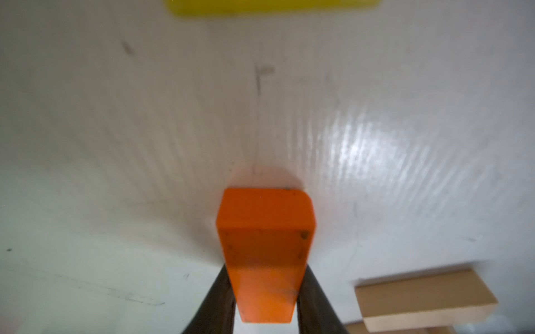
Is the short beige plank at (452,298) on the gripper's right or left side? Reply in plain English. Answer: From the hand's current position, the short beige plank at (452,298) is to the right.
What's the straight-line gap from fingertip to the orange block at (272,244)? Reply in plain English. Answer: The orange block at (272,244) sits 5 cm from the gripper's fingertips.
